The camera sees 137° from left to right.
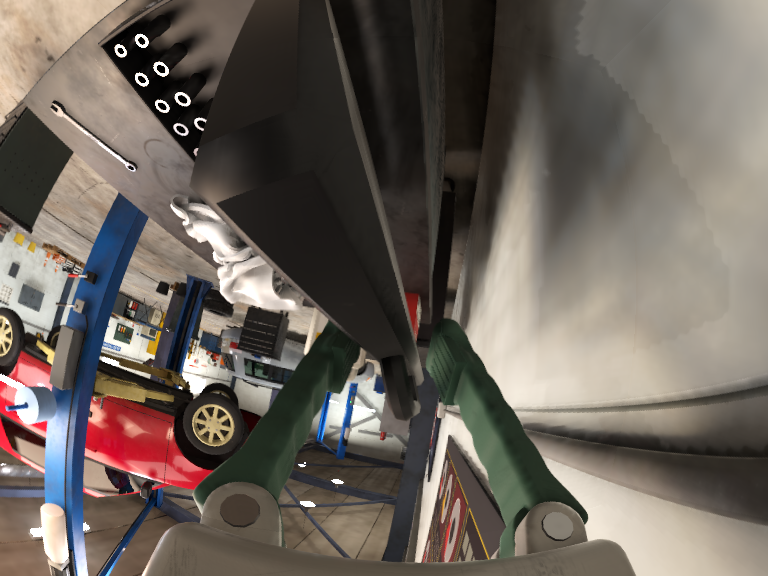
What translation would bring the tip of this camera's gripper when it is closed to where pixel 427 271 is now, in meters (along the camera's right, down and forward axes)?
(0.091, -0.066, 0.541)

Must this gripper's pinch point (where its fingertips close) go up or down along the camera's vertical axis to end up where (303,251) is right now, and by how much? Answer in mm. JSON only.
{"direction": "up", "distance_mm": 34}

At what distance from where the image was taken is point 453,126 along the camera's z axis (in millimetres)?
1263

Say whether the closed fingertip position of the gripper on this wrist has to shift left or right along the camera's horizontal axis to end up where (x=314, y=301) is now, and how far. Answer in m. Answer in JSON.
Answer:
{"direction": "left", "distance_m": 0.021}

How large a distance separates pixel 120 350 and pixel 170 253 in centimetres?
956.8

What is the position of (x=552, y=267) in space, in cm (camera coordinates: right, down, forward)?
(17.3, -2.1, 29.8)

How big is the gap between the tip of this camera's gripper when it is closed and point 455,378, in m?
0.046

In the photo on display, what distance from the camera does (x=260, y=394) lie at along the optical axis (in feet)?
54.650

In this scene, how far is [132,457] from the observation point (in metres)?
1.836

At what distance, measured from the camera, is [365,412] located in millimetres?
15613

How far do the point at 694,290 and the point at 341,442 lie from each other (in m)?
12.708

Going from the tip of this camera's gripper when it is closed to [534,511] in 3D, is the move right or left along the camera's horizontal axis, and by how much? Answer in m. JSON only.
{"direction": "right", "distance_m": 0.032}

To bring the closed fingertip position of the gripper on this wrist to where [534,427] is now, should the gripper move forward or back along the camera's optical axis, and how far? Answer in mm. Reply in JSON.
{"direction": "forward", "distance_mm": 98}

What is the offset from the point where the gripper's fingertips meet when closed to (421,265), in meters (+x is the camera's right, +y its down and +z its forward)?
(0.075, -0.078, 0.517)

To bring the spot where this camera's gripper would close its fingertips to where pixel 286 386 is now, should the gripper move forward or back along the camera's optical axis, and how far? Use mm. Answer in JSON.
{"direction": "back", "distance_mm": 68}

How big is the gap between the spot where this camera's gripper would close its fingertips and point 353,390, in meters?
12.460

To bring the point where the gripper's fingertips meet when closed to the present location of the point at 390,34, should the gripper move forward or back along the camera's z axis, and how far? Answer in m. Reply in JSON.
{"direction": "forward", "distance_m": 0.052}

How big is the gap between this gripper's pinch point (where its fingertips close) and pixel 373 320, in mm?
89

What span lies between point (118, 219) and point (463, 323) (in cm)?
234.7

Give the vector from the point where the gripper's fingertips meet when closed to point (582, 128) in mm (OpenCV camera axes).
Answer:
(164, -166, 41)
